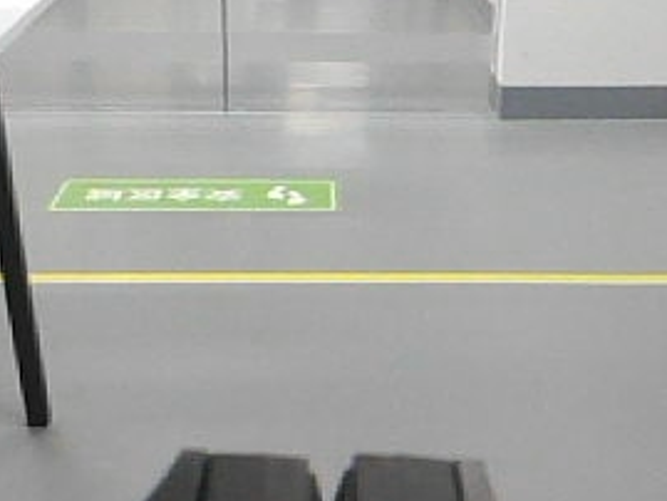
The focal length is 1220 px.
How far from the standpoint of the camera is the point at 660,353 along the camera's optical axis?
236.1cm

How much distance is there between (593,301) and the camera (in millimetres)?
2596

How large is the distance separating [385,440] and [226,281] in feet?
2.47

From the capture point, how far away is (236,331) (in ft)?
7.92

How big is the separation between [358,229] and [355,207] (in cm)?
17.5

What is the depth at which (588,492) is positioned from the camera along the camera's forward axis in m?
1.88

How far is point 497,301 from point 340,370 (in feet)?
1.57

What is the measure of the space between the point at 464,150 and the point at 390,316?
128.8 cm

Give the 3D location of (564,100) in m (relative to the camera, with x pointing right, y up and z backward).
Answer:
(0.737, 0.480, -3.948)

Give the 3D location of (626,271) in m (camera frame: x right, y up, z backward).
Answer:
(0.654, -0.048, -2.756)

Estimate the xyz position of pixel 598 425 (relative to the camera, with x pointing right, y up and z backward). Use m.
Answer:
(0.449, -0.297, -2.082)

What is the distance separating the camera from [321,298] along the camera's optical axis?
101.19 inches

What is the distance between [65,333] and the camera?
94.14 inches

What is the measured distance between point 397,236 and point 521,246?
0.29m

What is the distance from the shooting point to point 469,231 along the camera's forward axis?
2.99 meters

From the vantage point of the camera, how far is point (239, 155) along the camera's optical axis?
3586 mm

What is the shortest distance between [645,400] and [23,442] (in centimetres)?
107.3

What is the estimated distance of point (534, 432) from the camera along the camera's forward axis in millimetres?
2049
